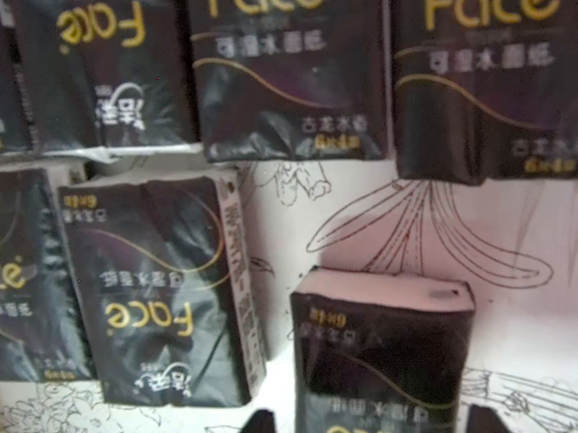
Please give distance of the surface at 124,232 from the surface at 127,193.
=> 1.0 cm
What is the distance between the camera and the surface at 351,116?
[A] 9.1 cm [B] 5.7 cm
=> A
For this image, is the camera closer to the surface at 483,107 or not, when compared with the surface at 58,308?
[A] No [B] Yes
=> B
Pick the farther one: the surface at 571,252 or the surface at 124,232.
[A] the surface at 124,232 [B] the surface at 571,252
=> A
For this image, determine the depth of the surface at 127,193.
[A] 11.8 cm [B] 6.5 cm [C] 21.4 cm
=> A
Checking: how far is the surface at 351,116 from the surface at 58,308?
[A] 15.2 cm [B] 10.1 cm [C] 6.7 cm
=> B
